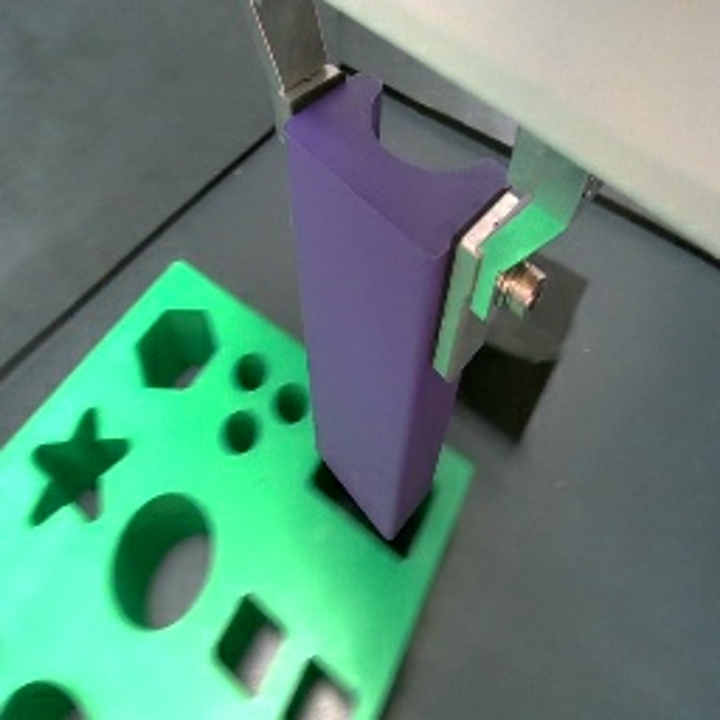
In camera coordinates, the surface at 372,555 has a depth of 0.224 metres.
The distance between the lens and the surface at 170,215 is 0.399 metres.
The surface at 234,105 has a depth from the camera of 0.434 metres.
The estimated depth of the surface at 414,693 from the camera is 0.239 metres.
